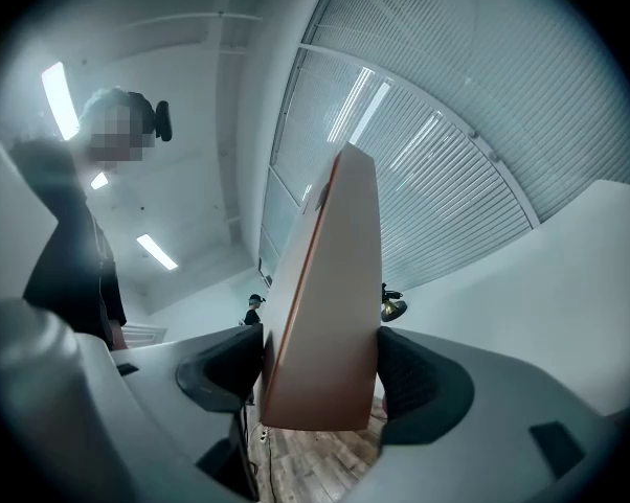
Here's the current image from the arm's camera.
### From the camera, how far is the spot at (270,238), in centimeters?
About 227.8 cm from the camera.

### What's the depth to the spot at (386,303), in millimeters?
I'd say 618 mm.

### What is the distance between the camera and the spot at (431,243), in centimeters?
The depth is 62.5 cm.

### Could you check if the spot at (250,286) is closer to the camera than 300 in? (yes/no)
yes

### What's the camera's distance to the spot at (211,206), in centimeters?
Depth: 263.6 cm.

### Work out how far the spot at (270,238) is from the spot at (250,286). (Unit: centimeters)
Roughly 204.3 cm in a straight line.

